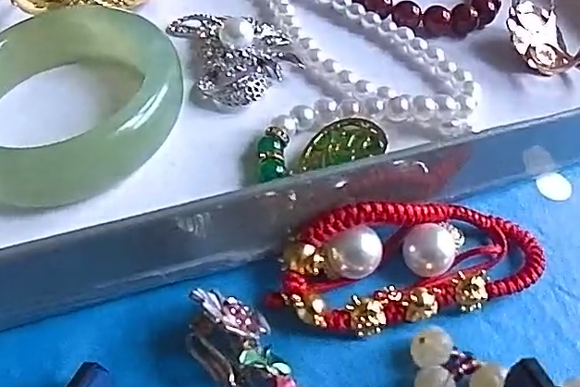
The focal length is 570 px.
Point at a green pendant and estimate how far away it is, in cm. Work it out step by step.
Location: (349, 141)
Edge pixels: (304, 149), (385, 132)
Size in pixels = √((385 − 304)² + (149 − 132)²) = 83 px
Physical size ≈ 2.4 cm
Distance from the camera = focal length × physical size / size in pixels = 570 × 2.4 / 83 = 16.5 cm
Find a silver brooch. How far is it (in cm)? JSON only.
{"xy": [241, 53], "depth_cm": 18.2}
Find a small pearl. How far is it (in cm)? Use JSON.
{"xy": [431, 345], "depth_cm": 13.2}
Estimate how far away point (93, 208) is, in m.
0.151
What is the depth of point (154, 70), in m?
0.159
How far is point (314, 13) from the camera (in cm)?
21.4
